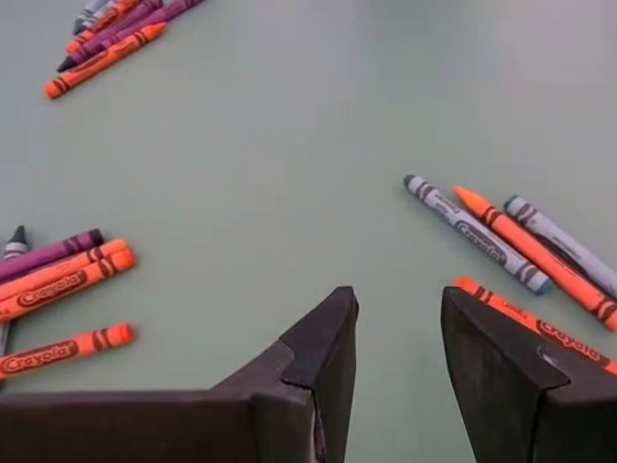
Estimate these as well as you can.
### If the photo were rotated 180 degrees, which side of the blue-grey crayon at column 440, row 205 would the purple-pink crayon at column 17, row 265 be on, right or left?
right

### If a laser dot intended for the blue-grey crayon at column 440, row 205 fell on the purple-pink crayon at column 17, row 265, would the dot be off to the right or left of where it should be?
left

